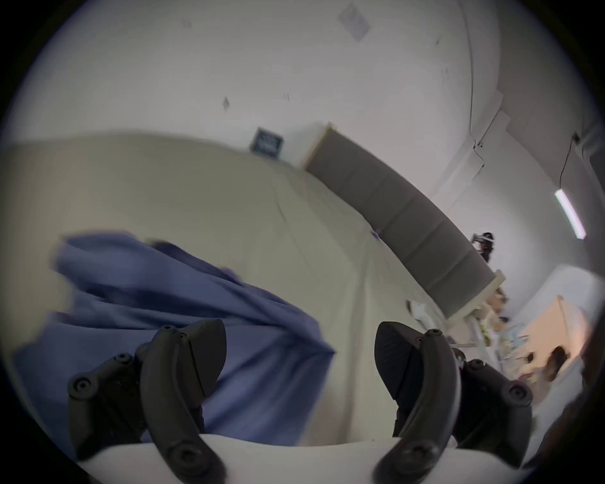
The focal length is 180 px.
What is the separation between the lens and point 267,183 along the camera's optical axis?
22.92 inches

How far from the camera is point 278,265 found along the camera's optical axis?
34.1 cm

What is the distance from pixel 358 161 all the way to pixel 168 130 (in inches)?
35.86

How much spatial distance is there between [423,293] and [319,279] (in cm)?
51.4

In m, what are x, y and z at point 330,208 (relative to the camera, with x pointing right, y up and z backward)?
(0.112, 0.132, -0.703)

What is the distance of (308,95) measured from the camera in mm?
782

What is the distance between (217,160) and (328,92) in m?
0.794

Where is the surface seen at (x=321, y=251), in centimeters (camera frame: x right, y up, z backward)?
(4.7, -2.3, -45.4)

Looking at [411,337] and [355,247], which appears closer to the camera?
[411,337]

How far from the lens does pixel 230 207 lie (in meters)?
0.383

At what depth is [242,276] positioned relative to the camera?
0.278m

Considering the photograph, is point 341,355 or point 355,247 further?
point 355,247

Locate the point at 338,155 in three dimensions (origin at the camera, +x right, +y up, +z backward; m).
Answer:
(0.199, 0.474, -0.913)

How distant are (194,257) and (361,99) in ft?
4.404

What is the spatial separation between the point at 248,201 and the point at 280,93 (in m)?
0.695

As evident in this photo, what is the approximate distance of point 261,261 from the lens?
1.062ft

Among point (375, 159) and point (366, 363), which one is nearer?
point (366, 363)

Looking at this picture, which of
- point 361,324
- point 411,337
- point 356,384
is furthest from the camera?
point 361,324

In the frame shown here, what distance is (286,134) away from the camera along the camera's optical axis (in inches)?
36.43

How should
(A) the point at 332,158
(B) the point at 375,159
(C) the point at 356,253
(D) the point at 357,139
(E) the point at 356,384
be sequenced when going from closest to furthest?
(E) the point at 356,384, (C) the point at 356,253, (B) the point at 375,159, (A) the point at 332,158, (D) the point at 357,139

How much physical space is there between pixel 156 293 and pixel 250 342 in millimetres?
133

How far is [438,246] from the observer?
0.605 meters

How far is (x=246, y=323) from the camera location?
0.728ft
